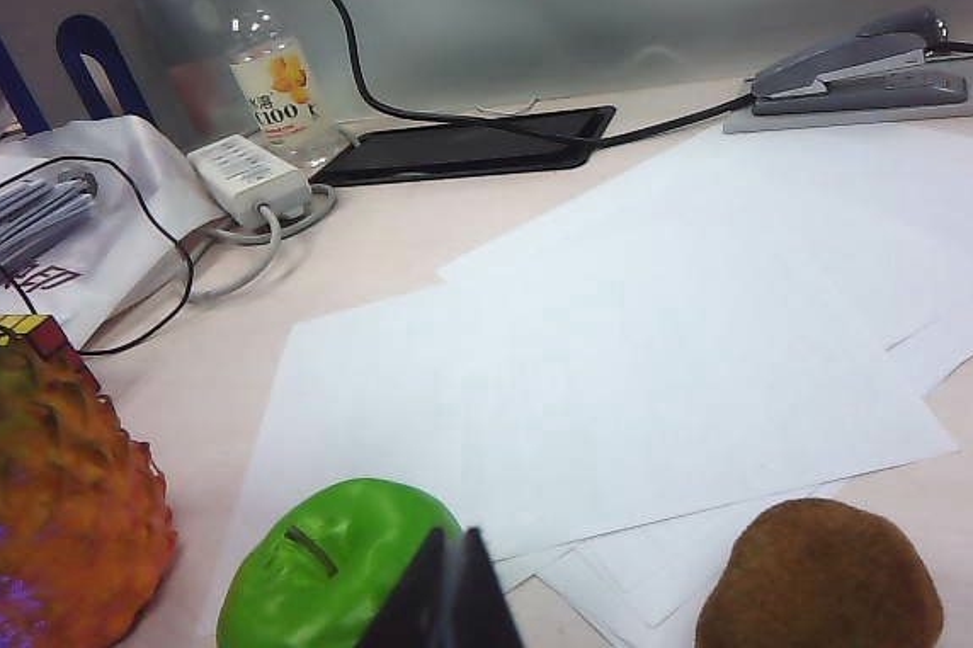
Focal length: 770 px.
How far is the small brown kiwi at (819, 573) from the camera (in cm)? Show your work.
Actual span: about 5.4 cm
Opposite edges: (722, 573), (929, 573)
Span in pixels = 929 - 722 = 207 px
Depth = focal length * actual span / span in pixels = 770 * 5.4 / 207 = 20.1 cm
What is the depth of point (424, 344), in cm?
43.0
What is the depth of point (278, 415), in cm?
40.9
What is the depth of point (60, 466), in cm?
27.6
